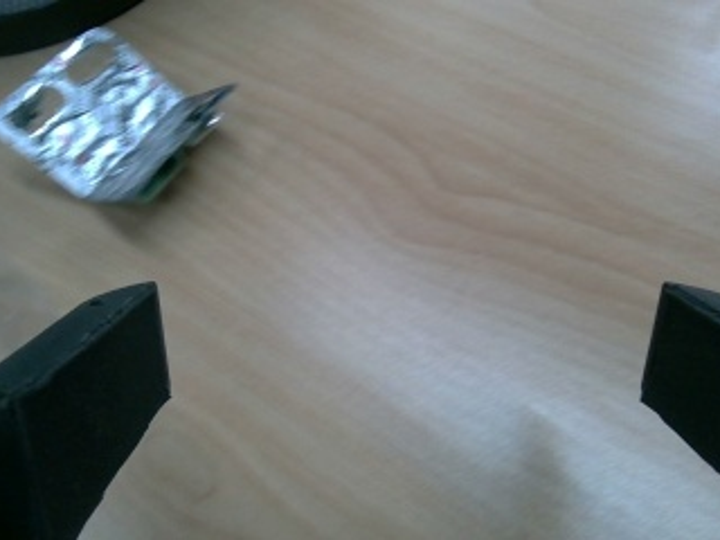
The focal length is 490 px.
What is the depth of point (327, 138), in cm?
18.8
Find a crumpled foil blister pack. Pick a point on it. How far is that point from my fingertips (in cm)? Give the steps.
Where the fingertips would meet: pixel (397, 307), depth ≈ 11.2 cm
Crumpled foil blister pack: pixel (111, 115), depth ≈ 18.6 cm
Ahead = object depth - fingertip depth = 18.6 - 11.2 = 7.4 cm
Right of the fingertips ≈ -10.3 cm
Down from the fingertips ≈ -6.8 cm
Total distance = √(ahead² + right² + down²) = √(7.4² + (-10.3)² + (-6.8)²) = 14.4 cm
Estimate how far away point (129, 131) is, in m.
0.188
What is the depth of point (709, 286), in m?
0.147
